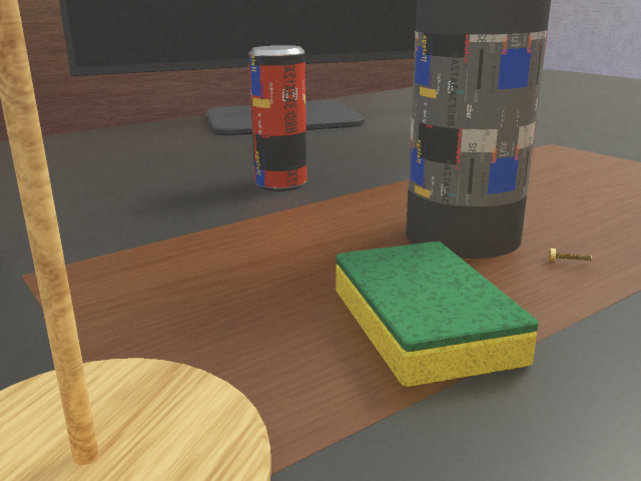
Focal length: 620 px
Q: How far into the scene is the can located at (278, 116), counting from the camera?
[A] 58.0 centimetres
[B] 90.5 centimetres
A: A
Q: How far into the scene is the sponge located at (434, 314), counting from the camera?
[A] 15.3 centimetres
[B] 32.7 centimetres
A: B
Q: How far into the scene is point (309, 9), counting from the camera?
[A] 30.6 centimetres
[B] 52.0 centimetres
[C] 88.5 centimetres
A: C
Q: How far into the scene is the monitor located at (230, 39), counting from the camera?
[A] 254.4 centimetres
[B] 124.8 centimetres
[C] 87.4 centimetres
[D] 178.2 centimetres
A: C
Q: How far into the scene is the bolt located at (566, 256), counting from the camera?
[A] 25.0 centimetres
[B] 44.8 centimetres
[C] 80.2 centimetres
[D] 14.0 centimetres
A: B
